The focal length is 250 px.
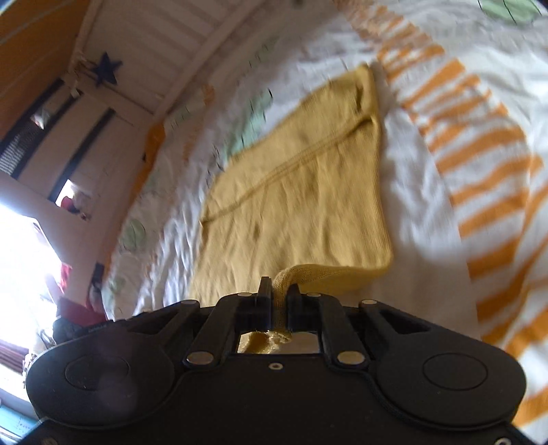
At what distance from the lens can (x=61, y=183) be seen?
93.0cm

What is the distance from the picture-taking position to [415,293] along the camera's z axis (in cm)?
16.0

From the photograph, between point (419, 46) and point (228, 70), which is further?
point (228, 70)

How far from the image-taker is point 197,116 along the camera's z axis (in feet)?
3.83

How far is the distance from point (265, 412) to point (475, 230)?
17.7 centimetres

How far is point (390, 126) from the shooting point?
0.808 ft

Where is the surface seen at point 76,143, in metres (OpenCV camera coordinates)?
(-1.095, -0.439, 1.025)

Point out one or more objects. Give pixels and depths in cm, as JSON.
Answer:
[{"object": "blue star", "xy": [107, 68], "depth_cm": 107.4}, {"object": "garment", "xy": [295, 191], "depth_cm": 32.3}, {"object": "duvet", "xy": [445, 144], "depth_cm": 18.4}]

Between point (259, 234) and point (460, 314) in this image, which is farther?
point (259, 234)

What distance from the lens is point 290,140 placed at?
14.91 inches

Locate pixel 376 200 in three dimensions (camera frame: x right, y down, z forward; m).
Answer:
(0.086, -0.021, 0.212)

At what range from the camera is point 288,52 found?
643mm

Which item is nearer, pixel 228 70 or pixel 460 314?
pixel 460 314

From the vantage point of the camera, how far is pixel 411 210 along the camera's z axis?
0.19 m

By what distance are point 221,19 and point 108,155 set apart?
37.11 inches

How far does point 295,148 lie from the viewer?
0.36 m

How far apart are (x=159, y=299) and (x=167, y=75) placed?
1285 mm

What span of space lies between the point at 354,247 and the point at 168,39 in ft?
4.71
